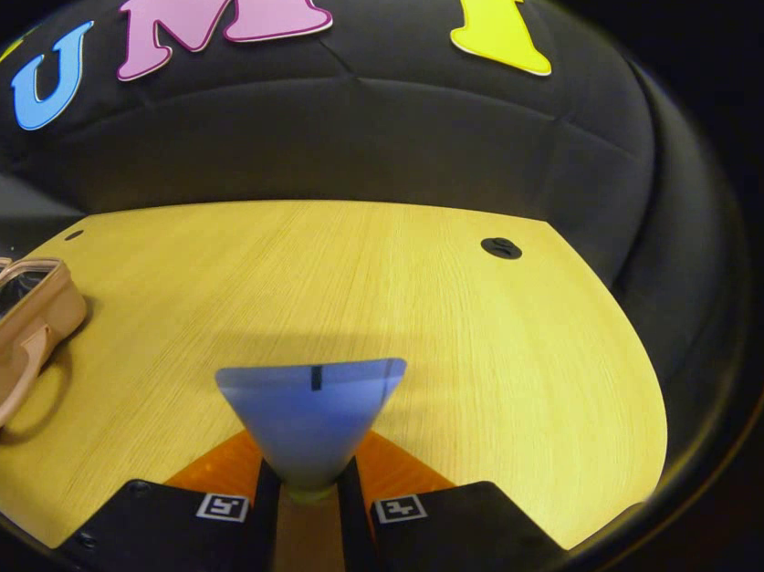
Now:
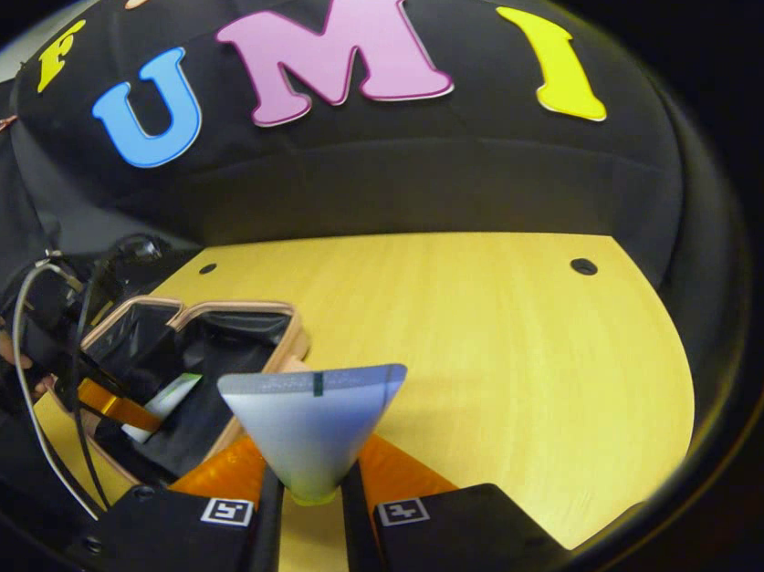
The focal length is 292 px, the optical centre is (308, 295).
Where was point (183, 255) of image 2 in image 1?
[64, 222]
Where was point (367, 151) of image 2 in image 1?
[222, 99]
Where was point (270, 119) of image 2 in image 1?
[132, 72]
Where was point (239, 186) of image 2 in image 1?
[104, 147]
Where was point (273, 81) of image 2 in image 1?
[144, 37]
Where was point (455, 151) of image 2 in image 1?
[328, 94]
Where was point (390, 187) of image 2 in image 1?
[248, 141]
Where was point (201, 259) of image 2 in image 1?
[75, 226]
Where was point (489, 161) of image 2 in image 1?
[376, 106]
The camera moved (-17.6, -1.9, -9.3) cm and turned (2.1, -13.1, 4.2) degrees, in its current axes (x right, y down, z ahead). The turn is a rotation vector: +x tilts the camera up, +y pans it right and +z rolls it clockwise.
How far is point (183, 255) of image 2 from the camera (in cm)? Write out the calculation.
Match in image 1: (64, 222)
Lens distortion: too large to triangulate
Depth by eye ≈ 87.1 cm
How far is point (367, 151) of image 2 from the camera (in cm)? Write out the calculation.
Match in image 1: (222, 99)
Lens distortion: too large to triangulate
Depth by eye ≈ 45.2 cm
